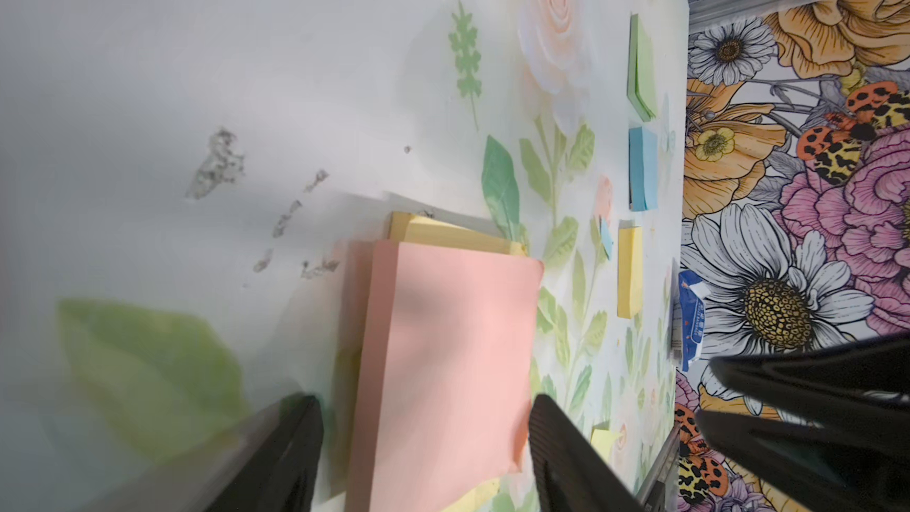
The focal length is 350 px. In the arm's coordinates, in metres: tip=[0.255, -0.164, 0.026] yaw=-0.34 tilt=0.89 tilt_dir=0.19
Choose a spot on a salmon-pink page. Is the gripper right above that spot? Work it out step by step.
Salmon-pink page: at (445, 385)
Going straight down, the gripper lands at: (421, 410)
Offset right in the image ≈ 0.011 m
Offset up in the image ≈ 0.003 m
Image right, in the arm's axes = (cos(yaw), sin(yaw)) = (cos(-0.34), sin(-0.34)) = (0.943, -0.333)
Image up, in the arm's axes = (-sin(yaw), cos(yaw)) = (0.333, 0.943)
Move = offset right · image right + offset up · image up = 0.011 · (0.943, -0.333) + 0.003 · (0.333, 0.943) = (0.011, -0.001) m
New position = tip + move = (0.255, -0.164) + (0.011, -0.001) = (0.266, -0.165) m
Length of the move = √(0.011² + (-0.001)²) = 0.011 m
Lined up (within 0.02 m)? 0.011 < 0.02, so yes
